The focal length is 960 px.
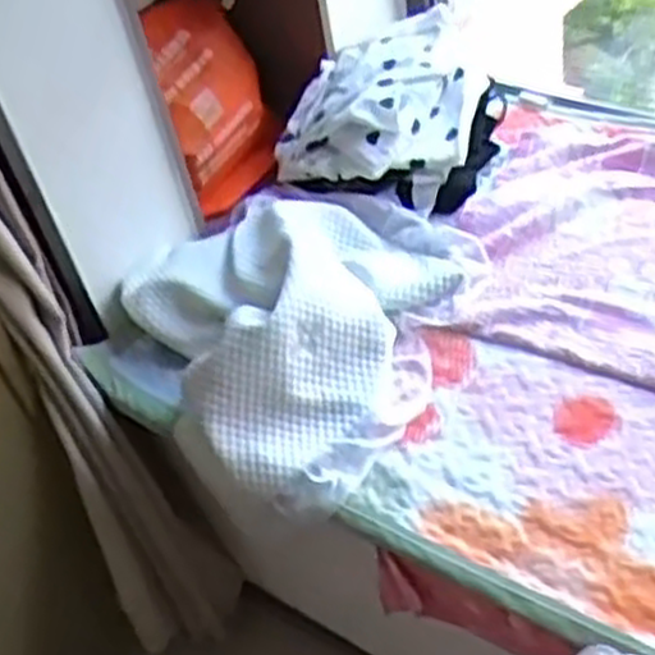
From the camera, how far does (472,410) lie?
118.5 centimetres

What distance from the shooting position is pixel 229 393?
117.8 cm

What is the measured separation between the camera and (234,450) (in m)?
1.15

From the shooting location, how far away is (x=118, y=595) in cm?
145.2

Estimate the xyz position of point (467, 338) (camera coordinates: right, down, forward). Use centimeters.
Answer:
(18.7, 1.6, 127.6)

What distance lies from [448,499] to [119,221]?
2.035 ft

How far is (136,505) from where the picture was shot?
4.579 feet

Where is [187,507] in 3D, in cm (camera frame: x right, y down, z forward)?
(-21.3, 27.5, 144.9)

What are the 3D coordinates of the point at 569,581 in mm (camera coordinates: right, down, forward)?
(254, 266, 980)

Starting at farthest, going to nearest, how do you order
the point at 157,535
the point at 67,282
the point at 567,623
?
the point at 157,535
the point at 67,282
the point at 567,623

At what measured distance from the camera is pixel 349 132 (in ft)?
4.89

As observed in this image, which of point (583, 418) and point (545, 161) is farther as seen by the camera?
point (545, 161)

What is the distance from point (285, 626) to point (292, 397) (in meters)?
0.58

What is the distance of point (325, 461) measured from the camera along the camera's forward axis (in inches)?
44.90

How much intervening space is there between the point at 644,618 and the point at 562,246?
0.61 meters

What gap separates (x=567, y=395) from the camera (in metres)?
1.18

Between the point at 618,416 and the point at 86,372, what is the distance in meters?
0.69

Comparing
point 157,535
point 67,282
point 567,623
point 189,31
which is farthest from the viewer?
point 189,31

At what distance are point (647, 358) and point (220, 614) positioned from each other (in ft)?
2.67

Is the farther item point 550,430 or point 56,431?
point 56,431

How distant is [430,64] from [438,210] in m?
0.24

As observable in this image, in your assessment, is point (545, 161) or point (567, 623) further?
point (545, 161)

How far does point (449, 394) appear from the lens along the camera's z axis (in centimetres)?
121.8
